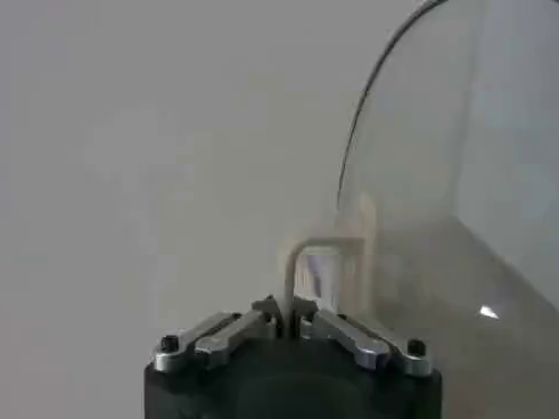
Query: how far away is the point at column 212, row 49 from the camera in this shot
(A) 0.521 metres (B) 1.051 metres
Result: A
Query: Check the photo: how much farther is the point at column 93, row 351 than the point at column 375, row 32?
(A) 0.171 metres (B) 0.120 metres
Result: B
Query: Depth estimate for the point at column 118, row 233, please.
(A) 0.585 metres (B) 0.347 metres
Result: A
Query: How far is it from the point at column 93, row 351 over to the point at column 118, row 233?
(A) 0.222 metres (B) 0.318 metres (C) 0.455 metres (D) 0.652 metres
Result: A
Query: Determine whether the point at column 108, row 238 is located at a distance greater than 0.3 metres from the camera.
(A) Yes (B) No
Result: A
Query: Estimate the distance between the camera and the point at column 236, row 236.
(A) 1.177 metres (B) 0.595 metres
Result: B
